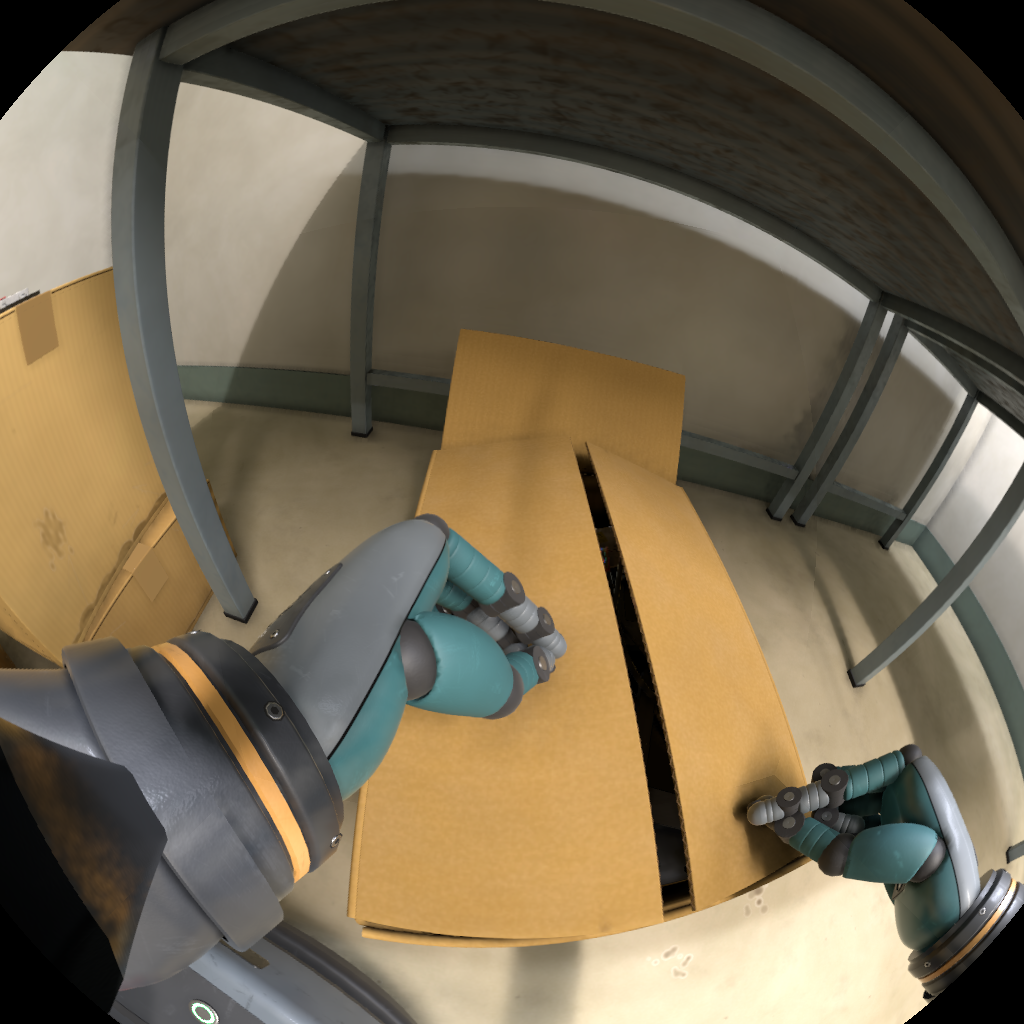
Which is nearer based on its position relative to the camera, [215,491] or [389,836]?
[389,836]

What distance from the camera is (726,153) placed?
316 mm

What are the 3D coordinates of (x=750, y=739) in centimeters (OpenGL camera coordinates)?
(15.1, -14.4, -18.4)

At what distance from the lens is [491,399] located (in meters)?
0.404

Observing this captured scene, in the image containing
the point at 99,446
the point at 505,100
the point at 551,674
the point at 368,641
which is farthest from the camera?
the point at 505,100

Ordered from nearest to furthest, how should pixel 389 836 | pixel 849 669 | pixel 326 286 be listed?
pixel 389 836 < pixel 849 669 < pixel 326 286

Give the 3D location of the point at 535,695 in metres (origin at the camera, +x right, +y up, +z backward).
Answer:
(0.012, -0.096, -0.188)

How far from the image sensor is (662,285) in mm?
707

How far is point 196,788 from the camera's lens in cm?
3.0

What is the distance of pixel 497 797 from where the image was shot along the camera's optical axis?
147 millimetres

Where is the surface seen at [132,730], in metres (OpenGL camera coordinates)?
(-0.051, -0.029, -0.028)

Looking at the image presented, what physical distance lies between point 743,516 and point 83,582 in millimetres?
1310

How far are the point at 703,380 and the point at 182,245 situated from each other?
147.0 centimetres

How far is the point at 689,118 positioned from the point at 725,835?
656 millimetres

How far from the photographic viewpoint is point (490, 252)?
0.697m

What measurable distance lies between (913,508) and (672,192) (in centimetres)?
133.1

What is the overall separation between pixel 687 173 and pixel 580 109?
0.932 feet

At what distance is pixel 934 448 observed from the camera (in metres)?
0.806

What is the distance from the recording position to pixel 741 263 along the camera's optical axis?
0.640m

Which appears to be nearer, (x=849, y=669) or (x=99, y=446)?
(x=99, y=446)

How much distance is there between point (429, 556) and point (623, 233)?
837 mm

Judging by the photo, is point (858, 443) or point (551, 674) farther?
point (858, 443)

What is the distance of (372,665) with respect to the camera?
0.077 meters
